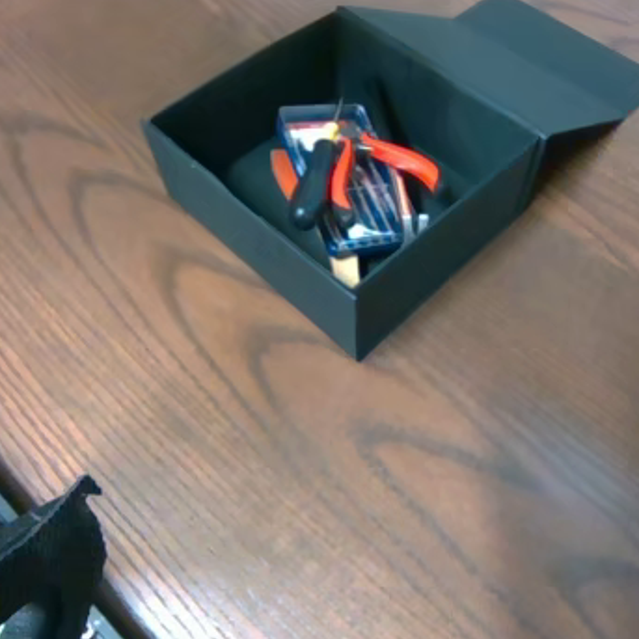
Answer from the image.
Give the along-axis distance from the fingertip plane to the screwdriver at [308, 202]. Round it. I'd say 31 centimeters.
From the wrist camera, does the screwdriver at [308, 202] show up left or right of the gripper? The screwdriver at [308, 202]? left.
